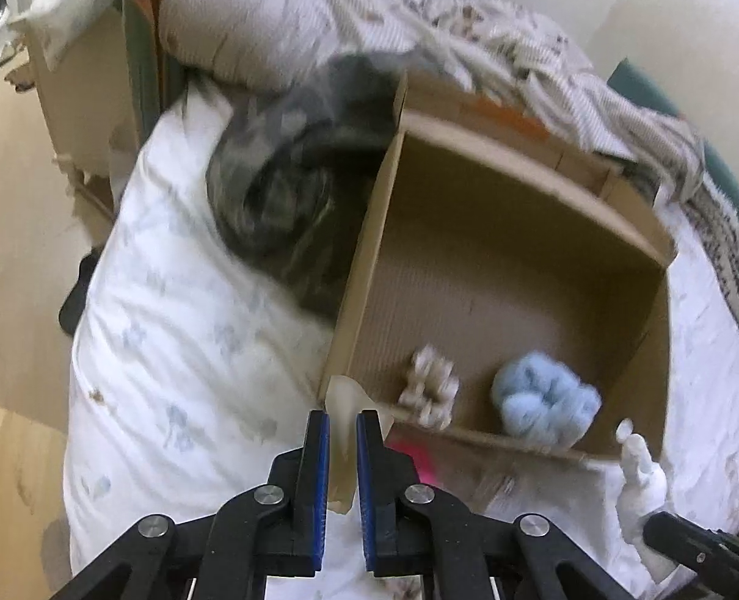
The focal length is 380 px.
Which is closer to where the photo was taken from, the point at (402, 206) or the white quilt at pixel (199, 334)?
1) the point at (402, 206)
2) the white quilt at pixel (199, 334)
2)
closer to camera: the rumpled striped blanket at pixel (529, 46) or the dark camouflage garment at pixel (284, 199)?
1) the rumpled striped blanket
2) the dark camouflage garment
2)
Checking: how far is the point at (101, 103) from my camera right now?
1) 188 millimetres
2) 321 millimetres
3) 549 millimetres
3)
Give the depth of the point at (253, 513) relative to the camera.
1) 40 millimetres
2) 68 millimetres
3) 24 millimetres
2)
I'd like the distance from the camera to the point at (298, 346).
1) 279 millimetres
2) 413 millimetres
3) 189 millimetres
1)
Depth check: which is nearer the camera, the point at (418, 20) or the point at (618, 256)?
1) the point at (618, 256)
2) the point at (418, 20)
1)
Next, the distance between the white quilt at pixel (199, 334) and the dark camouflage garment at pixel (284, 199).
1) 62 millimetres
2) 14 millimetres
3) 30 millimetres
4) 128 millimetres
4)
